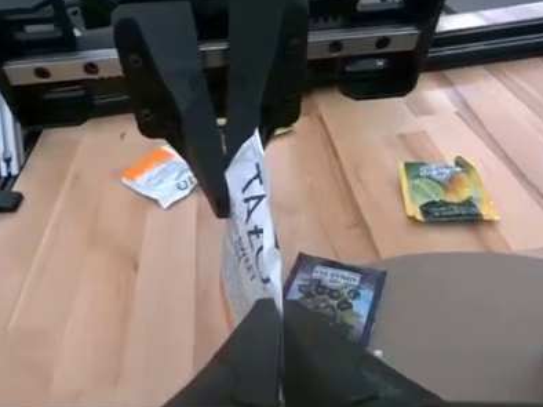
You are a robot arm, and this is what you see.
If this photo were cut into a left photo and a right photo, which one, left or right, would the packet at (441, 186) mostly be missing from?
left
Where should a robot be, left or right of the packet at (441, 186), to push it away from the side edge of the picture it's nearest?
right
